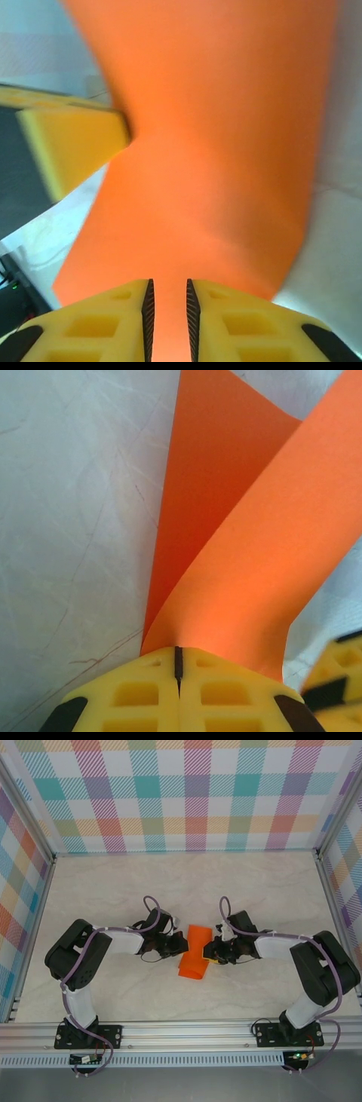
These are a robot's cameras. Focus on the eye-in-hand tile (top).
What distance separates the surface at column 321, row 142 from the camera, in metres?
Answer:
That's 0.072 m.
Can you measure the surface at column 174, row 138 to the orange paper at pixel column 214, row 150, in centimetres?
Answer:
1.8 cm
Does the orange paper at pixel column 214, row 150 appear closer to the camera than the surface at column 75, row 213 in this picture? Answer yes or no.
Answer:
Yes
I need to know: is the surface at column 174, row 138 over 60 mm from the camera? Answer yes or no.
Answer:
Yes
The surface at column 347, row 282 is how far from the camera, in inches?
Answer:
Close to 3.1 in.
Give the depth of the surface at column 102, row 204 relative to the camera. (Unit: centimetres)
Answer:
I'd estimate 16.6 cm.
